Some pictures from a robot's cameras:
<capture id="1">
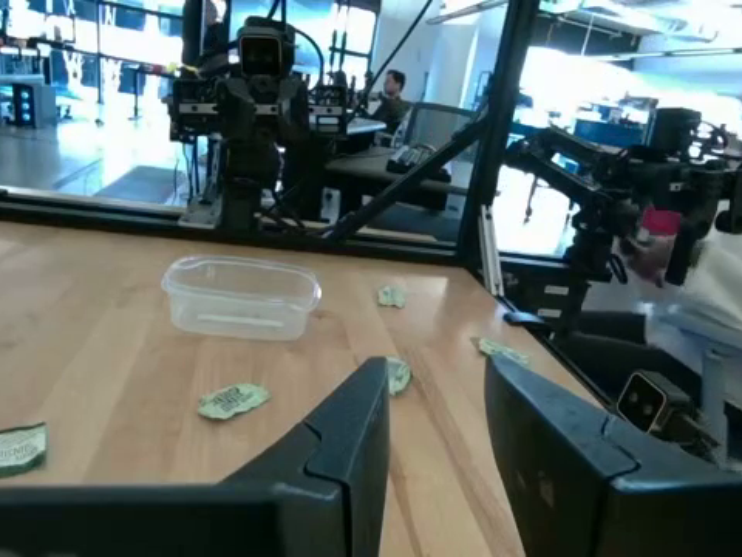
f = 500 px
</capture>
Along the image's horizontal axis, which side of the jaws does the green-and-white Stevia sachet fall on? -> left
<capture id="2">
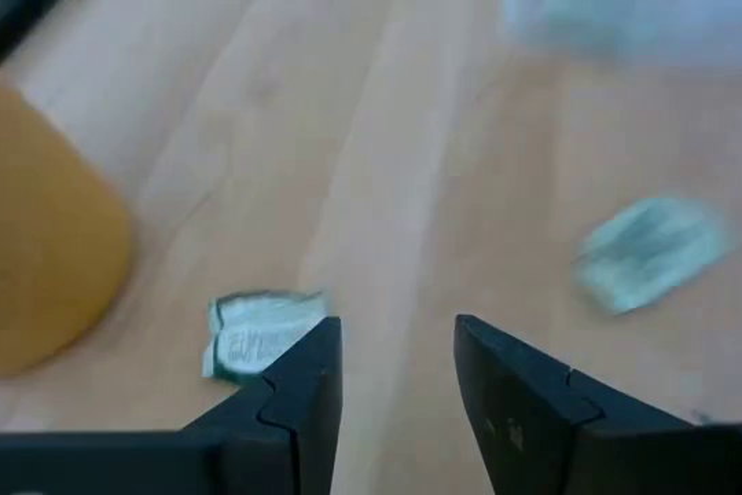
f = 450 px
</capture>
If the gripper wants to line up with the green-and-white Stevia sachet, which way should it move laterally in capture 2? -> right
